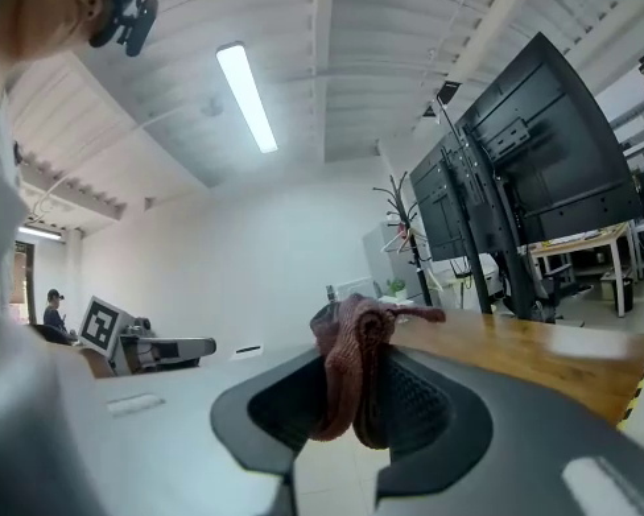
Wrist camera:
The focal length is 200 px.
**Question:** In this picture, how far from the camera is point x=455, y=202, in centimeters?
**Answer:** About 77 cm.

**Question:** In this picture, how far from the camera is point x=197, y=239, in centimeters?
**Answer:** About 259 cm.

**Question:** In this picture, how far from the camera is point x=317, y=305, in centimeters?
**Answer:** About 243 cm.

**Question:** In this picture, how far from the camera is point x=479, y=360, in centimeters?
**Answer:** About 43 cm.

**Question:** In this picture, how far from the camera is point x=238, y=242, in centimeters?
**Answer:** About 256 cm.

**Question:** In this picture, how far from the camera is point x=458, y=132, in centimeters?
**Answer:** About 66 cm.

